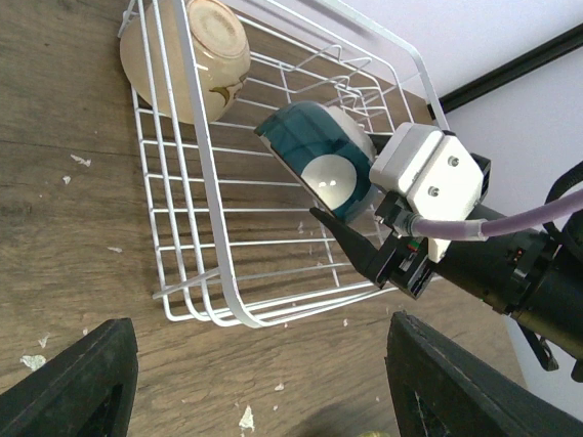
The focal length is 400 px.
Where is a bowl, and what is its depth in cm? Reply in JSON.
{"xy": [315, 139], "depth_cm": 29.3}
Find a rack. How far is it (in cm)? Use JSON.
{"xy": [245, 257], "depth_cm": 36.7}
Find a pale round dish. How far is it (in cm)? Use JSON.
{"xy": [219, 40], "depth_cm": 32.8}
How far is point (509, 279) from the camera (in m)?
0.236
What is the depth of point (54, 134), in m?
0.289
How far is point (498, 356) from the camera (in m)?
0.647
